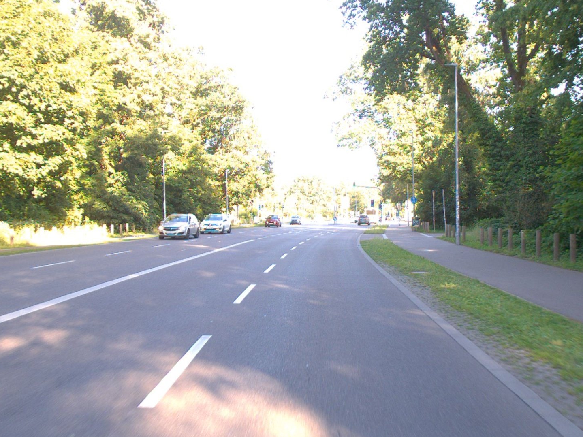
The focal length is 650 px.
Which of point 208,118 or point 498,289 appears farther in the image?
point 208,118

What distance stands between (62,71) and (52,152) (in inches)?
167

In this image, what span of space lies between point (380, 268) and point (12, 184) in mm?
20081

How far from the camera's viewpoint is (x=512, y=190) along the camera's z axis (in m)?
30.5

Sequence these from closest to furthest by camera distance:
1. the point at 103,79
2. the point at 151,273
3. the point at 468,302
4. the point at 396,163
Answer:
1. the point at 468,302
2. the point at 151,273
3. the point at 103,79
4. the point at 396,163

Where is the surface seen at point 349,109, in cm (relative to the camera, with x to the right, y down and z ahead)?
(651, -1174, 7365)

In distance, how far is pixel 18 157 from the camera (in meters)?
29.2

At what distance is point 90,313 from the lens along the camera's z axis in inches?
389

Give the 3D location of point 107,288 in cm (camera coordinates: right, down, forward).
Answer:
(-363, 132, 1313)

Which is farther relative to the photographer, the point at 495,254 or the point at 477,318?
the point at 495,254

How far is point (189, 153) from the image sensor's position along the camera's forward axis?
227ft

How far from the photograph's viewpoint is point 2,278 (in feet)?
49.1

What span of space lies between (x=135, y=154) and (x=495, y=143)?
2712 centimetres

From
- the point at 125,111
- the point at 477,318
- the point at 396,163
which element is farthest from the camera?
the point at 396,163

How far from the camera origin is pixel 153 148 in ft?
165

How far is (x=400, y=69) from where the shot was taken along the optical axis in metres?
34.3

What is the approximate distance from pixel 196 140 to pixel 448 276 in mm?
61918

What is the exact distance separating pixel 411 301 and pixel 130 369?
6.32 meters

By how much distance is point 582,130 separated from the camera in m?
18.4

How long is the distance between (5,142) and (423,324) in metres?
24.8

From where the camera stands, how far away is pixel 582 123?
1861cm

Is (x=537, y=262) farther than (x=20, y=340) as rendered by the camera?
Yes

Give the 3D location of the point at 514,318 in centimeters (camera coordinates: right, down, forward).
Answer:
(317, 135, 916)
